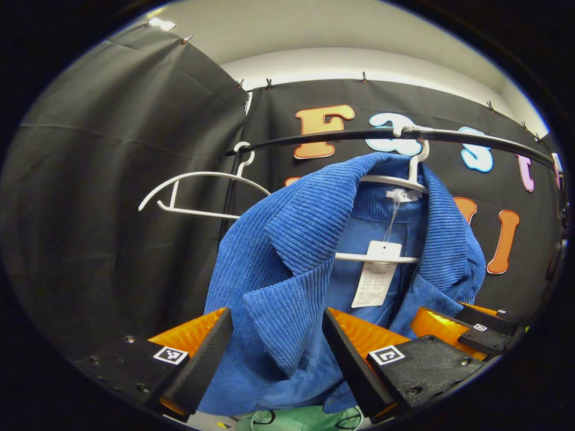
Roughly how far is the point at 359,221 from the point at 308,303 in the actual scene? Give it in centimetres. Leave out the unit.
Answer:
11.5
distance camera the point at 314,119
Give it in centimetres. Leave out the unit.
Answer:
73.8
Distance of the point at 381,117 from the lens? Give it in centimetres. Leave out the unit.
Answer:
63.3
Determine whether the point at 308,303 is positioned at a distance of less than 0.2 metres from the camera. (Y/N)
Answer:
Y.
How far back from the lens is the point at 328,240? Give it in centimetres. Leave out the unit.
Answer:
13.0
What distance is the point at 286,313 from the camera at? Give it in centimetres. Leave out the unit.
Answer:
12.1
